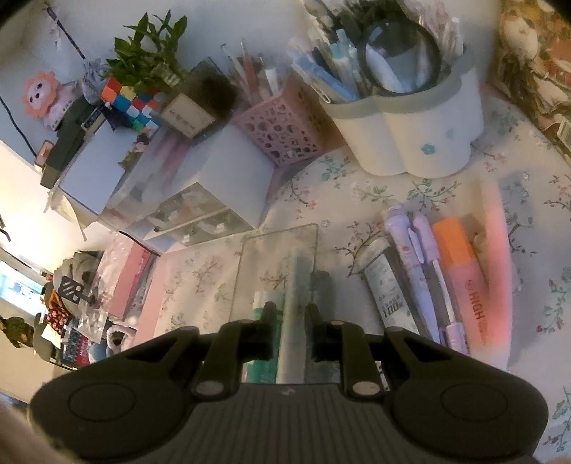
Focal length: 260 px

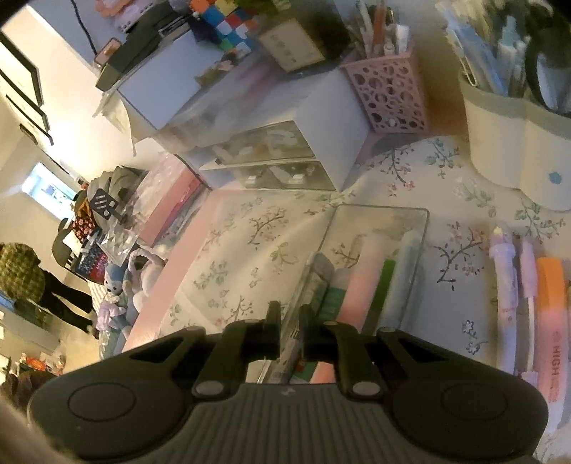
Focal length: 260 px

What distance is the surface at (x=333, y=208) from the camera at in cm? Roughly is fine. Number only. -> 25
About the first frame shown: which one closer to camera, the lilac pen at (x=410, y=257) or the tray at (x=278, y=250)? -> lilac pen
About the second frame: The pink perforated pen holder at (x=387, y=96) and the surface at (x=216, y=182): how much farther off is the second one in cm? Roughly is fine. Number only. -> 16
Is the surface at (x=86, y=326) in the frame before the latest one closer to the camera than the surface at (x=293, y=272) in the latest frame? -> No
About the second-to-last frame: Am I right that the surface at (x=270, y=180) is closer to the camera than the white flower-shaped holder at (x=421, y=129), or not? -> No
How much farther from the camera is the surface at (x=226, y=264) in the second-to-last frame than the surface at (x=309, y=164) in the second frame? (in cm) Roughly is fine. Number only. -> 6
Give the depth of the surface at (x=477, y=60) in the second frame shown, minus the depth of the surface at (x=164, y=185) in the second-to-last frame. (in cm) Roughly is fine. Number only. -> -19
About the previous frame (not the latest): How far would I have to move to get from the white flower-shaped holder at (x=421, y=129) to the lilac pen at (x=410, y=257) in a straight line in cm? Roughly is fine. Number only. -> 9
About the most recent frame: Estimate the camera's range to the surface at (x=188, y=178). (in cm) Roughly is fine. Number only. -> 56
